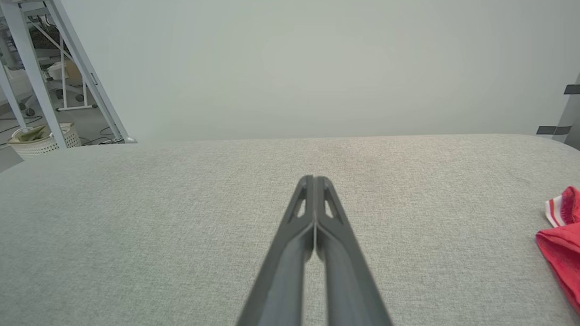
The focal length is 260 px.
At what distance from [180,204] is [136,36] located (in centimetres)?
55.2

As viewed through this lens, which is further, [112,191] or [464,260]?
[112,191]

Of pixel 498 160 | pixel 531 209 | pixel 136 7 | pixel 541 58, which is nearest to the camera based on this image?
pixel 531 209

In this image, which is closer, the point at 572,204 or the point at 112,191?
the point at 572,204

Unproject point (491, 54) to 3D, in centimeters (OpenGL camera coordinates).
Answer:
(39.6, 21.4, -48.0)

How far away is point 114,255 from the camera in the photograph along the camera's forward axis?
28.1cm

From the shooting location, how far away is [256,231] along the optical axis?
28.1 cm

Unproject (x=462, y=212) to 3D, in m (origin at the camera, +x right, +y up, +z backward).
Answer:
(0.184, -0.053, -0.268)

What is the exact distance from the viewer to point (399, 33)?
1.655 feet

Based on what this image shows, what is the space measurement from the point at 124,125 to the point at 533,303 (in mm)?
1013

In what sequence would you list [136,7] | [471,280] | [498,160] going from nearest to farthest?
[471,280] → [498,160] → [136,7]

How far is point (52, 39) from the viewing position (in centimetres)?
183.0

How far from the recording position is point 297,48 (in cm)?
57.6

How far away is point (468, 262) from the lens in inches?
8.69

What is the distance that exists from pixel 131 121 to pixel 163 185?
0.59m

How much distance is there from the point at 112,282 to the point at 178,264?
0.205 ft

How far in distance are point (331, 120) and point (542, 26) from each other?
44.7 centimetres

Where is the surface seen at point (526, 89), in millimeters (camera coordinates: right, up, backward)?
(488, 152, -495)

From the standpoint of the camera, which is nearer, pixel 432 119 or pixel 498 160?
pixel 498 160

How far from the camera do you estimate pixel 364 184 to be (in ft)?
1.06

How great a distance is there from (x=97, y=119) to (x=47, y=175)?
169.8 cm

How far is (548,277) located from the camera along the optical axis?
0.650 feet

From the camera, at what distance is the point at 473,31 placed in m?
0.47
